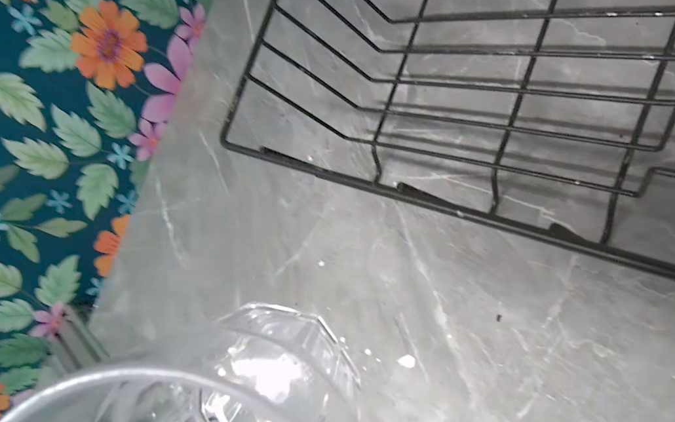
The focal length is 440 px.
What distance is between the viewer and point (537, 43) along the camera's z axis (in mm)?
322

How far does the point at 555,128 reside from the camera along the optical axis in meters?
0.30

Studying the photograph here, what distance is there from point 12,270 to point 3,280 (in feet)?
0.05

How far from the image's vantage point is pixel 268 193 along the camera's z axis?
1.543ft

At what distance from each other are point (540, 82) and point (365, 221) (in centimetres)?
16.5

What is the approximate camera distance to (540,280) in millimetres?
278

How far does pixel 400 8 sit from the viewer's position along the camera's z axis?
42.7cm

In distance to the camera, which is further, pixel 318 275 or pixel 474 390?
pixel 318 275

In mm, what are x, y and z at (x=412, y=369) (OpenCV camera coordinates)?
(57, 111, 313)

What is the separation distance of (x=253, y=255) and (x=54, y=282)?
1.314ft

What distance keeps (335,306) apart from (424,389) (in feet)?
0.34

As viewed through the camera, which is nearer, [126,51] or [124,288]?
[124,288]

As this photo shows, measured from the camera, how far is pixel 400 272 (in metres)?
0.34

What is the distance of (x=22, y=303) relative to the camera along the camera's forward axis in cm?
64.9

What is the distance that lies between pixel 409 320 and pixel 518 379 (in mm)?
88

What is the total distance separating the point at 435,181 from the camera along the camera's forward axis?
349mm

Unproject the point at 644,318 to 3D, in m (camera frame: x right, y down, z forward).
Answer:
(0.176, 0.058, 0.237)

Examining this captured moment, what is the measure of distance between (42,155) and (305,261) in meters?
0.44

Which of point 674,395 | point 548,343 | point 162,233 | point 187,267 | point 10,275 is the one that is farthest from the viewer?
point 10,275

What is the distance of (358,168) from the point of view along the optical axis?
404 millimetres

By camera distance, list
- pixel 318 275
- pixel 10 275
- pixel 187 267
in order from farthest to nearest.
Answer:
pixel 10 275 → pixel 187 267 → pixel 318 275

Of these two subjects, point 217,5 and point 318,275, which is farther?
point 217,5

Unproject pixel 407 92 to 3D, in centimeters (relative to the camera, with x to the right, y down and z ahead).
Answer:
(6.3, -9.4, 39.0)
